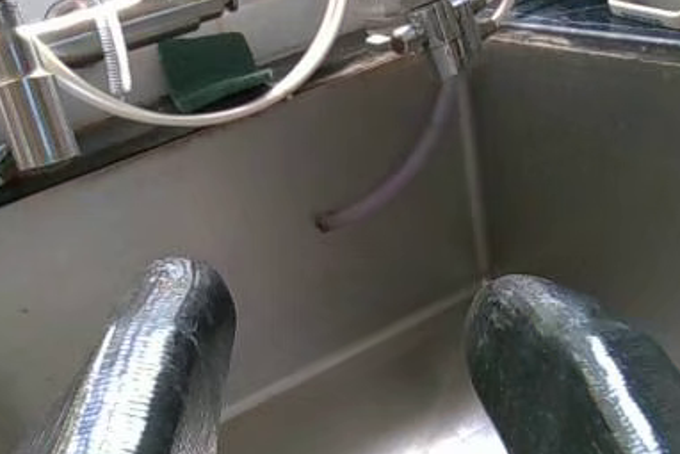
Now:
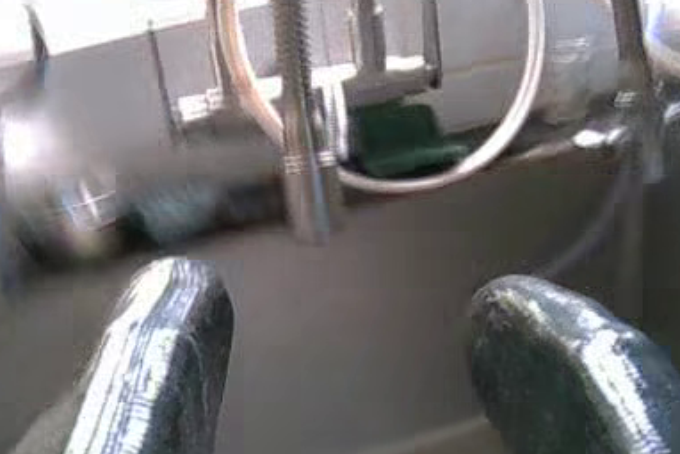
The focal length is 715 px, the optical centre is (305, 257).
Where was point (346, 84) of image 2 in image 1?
[123, 14]
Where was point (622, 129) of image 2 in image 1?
[408, 25]
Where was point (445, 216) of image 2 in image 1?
[265, 146]
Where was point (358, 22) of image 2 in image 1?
out of view
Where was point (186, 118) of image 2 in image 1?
out of view
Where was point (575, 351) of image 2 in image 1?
on the gripper
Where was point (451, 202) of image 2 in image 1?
[268, 130]
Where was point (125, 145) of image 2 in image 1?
out of view
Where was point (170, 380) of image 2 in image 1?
on the gripper
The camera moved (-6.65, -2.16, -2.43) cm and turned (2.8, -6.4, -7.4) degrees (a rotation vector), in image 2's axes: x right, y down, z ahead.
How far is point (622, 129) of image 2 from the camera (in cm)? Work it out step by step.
Same point in image 1: (408, 25)
Lens distortion: small
With the camera's turn undone = (408, 25) rotated by (-2.8, 6.4, 7.4) degrees = (516, 78)
Parallax in x = 516 − 622 = -106 px
Pixels from centre = 516 − 305 = 211 px
Depth = (focal length × move right − pixels from centre × move ahead) ÷ parallax = (715 × (-6.65) − 211 × (-2.43)) ÷ (-106) = (-4754.75 − (-512.73)) ÷ (-106) = -4242.02 ÷ (-106) = 40.0 cm
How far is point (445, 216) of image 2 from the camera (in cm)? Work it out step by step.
Same point in image 1: (265, 146)
Lens distortion: small
With the camera's turn undone = (265, 146) rotated by (-2.8, 6.4, 7.4) degrees = (357, 182)
Parallax in x = 357 − 445 = -88 px
Pixels from centre = 357 − 305 = 52 px
Depth = (focal length × move right − pixels from centre × move ahead) ÷ parallax = (715 × (-6.65) − 52 × (-2.43)) ÷ (-88) = (-4754.75 − (-126.36)) ÷ (-88) = -4628.39 ÷ (-88) = 52.6 cm
